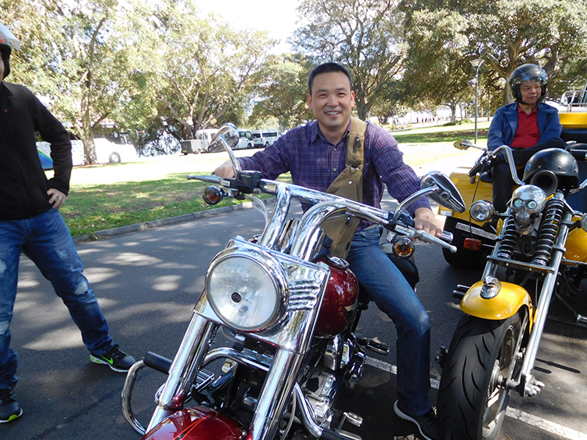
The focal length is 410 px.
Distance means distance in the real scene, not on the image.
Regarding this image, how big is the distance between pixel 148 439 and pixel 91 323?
179 centimetres

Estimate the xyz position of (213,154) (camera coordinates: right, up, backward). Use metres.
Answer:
(-5.16, 4.20, -26.16)

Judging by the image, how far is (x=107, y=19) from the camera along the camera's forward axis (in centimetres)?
1780

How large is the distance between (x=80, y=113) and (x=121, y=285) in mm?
16774

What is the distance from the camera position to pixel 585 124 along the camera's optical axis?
4.70 metres

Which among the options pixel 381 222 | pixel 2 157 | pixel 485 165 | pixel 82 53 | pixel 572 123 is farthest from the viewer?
pixel 82 53

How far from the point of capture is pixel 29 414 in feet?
7.99

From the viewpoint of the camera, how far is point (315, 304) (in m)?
1.26

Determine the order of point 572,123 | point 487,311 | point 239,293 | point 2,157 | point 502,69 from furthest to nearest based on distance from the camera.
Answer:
point 502,69, point 572,123, point 2,157, point 487,311, point 239,293

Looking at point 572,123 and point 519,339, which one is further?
point 572,123

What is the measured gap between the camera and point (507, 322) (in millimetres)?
1904

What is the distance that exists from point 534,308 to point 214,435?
1.89m

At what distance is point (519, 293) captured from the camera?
1982 millimetres

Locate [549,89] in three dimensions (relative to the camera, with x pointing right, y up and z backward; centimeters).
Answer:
(1588, 807, -2519)

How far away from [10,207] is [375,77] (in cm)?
3166

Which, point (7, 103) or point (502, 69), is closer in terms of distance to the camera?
point (7, 103)

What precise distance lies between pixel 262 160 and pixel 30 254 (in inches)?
61.6

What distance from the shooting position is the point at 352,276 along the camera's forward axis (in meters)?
1.79

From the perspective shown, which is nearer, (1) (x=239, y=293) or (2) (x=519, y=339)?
(1) (x=239, y=293)

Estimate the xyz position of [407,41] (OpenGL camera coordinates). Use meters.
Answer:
(6.31, 9.91, -22.53)

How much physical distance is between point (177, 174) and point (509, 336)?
1348 centimetres

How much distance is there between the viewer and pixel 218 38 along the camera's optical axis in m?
33.4

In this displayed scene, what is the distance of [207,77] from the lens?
34250mm
